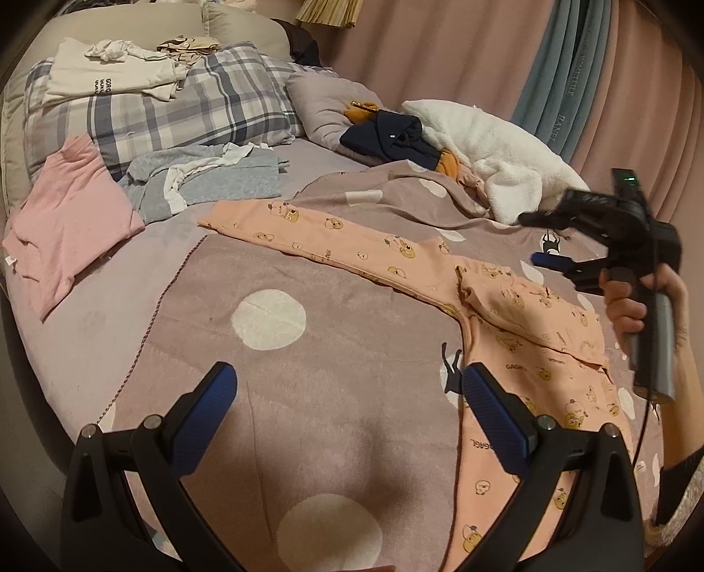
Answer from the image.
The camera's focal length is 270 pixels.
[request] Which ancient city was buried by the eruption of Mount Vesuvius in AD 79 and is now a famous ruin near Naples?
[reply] Pompeii
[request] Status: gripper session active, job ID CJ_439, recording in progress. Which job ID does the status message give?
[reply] CJ_439
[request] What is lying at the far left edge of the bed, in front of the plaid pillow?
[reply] It is a crumpled pink piece of clothing.
[request] Find the distance between point (262, 174) and the camera. Tell me briefly.
[reply] Looks like 40.7 centimetres.
[request] Give me the depth of the mauve spotted blanket @ (308, 273). Tell me briefly.
[reply] Maybe 27.9 centimetres.
[request] From where the camera stands, is point (244, 313) or point (181, 393) closer? Tell me briefly.
[reply] Should be point (181, 393).
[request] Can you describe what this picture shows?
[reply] A hand-held gripper is being used over a bed where a peach patterned garment is spread out, with other clothes, pillows and curtains around it.
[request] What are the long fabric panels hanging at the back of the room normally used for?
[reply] Covering a window and blocking light
[request] Camera distance of point (199, 449)? Answer in a sentence.
[reply] The depth is 6.7 centimetres.
